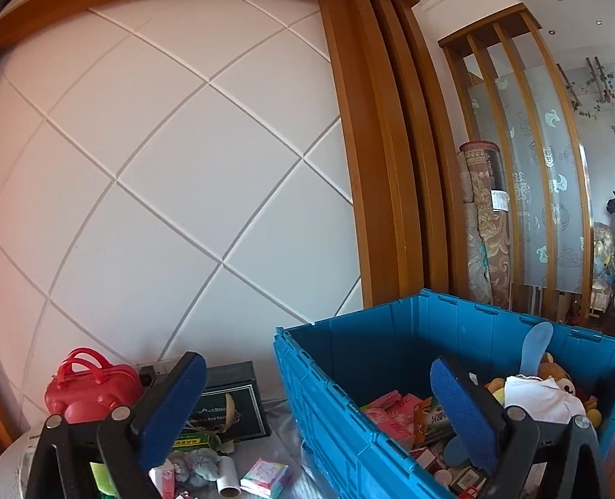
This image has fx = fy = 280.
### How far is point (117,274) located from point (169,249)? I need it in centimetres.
Best guess: 17.7 centimetres.

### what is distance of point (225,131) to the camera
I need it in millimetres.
Looks like 760 millimetres.

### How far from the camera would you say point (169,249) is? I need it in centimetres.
Point (169,249) sits about 70.5 centimetres away.

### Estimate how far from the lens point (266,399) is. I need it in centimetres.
Close to 72.1 centimetres.

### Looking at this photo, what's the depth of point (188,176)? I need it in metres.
It's 0.724 metres away.

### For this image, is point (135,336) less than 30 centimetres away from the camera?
No

